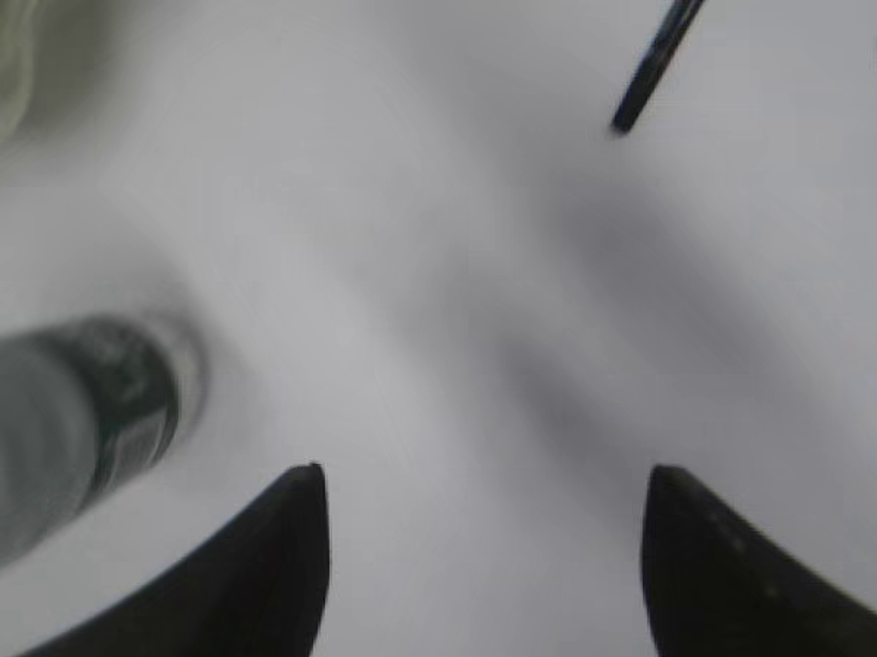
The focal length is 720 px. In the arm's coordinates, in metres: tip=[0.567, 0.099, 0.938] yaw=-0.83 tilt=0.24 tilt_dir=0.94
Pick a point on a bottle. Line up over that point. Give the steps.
Bottle: at (98, 391)
Going straight down, the gripper lands at: (496, 354)
Gap right in the image ≈ -0.122 m
Gap up in the image ≈ -0.002 m
Image right, in the arm's axes = (cos(yaw), sin(yaw)) = (cos(-0.83), sin(-0.83)) = (0.675, -0.738)
Image up, in the arm's axes = (-sin(yaw), cos(yaw)) = (0.738, 0.675)
Move = gap right × image right + gap up × image up = -0.122 × (0.675, -0.738) + (-0.002) × (0.738, 0.675) = (-0.084, 0.089) m
New position = tip + move = (0.567, 0.099) + (-0.084, 0.089) = (0.483, 0.188) m
Distance to move = √((-0.084)² + 0.089²) = 0.122 m
Lined up before moving (within 0.02 m)? 0.122 ≥ 0.02, so no
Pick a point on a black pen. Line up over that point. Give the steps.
Black pen: at (646, 73)
Going straight down, the gripper lands at: (496, 354)
Gap right in the image ≈ 0.053 m
Gap up in the image ≈ 0.105 m
Image right, in the arm's axes = (cos(yaw), sin(yaw)) = (cos(-0.83), sin(-0.83)) = (0.675, -0.738)
Image up, in the arm's axes = (-sin(yaw), cos(yaw)) = (0.738, 0.675)
Move = gap right × image right + gap up × image up = 0.053 × (0.675, -0.738) + 0.105 × (0.738, 0.675) = (0.113, 0.032) m
New position = tip + move = (0.567, 0.099) + (0.113, 0.032) = (0.680, 0.131) m
Distance to move = √(0.113² + 0.032²) = 0.117 m
Lined up before moving (within 0.02 m)? 0.117 ≥ 0.02, so no
